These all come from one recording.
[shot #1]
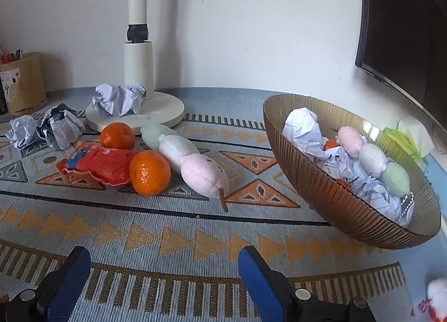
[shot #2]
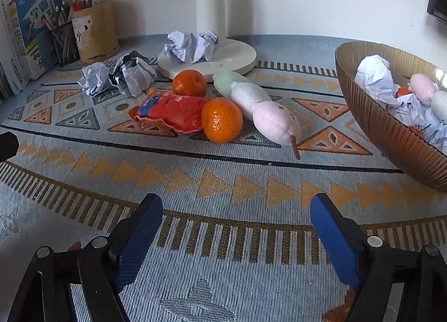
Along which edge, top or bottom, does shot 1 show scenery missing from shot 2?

top

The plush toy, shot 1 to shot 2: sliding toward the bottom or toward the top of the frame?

toward the top

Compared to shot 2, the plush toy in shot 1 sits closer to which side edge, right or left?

left

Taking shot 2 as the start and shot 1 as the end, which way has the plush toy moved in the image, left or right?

left

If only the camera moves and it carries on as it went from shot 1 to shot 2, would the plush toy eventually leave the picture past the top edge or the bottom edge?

the top edge

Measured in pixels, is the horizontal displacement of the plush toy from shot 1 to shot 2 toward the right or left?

right

